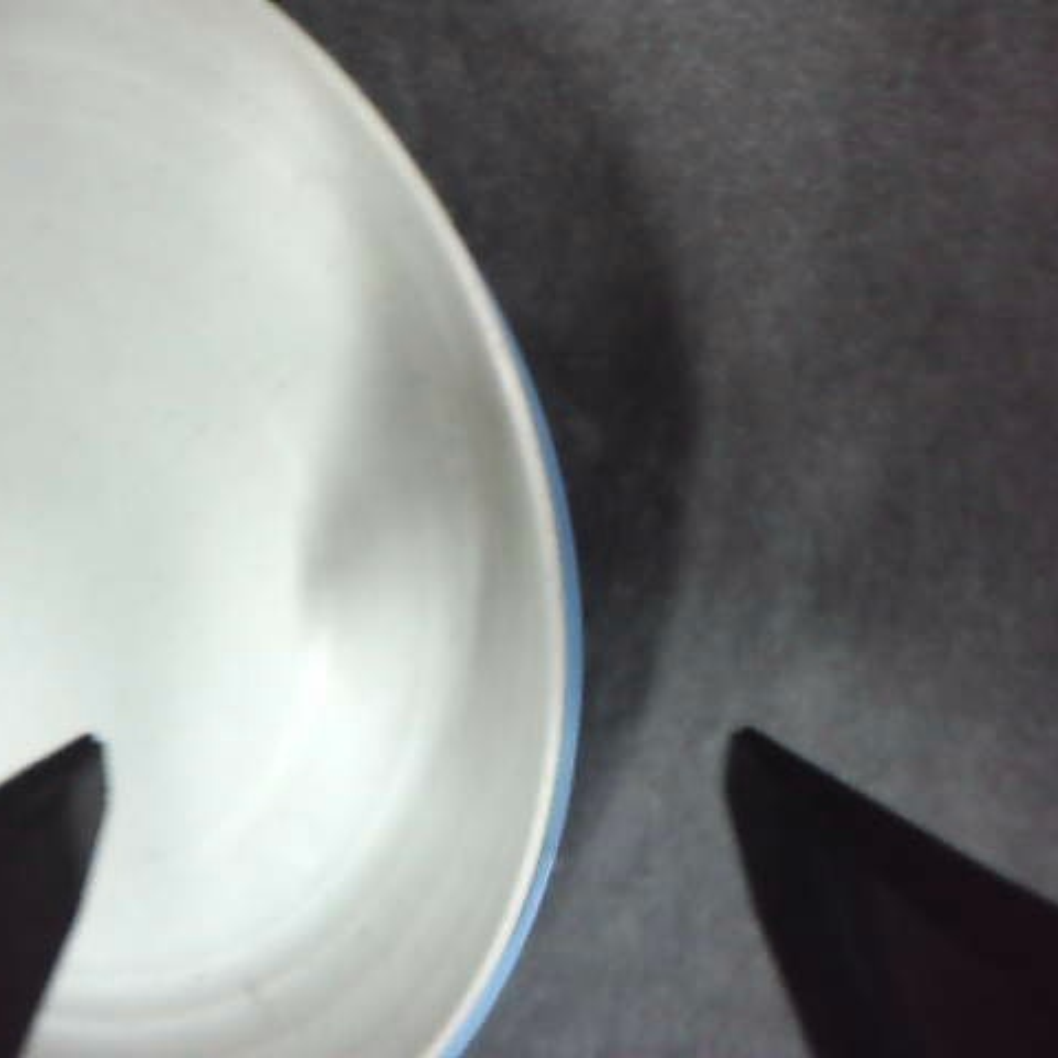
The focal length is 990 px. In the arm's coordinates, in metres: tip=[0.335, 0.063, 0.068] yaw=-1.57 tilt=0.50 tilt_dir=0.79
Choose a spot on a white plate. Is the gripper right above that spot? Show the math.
White plate: pixel (120, 419)
Where the gripper would land: (484, 720)
Error right in the picture: about -0.070 m
Error up in the picture: about 0.046 m
Picture right, in the arm's axes = (cos(yaw), sin(yaw)) = (cos(-1.57), sin(-1.57)) = (0.001, -1.000)
Picture up, in the arm's axes = (-sin(yaw), cos(yaw)) = (1.000, 0.001)
Move = error right * picture right + error up * picture up = -0.070 * (0.001, -1.000) + 0.046 * (1.000, 0.001) = (0.046, 0.070) m
Goal = tip + move = (0.335, 0.063) + (0.046, 0.070) = (0.381, 0.133) m
Length of the move = sqrt(0.046^2 + 0.070^2) = 0.084 m
Lined up (within 0.02 m)? 0.084 >= 0.02, so no
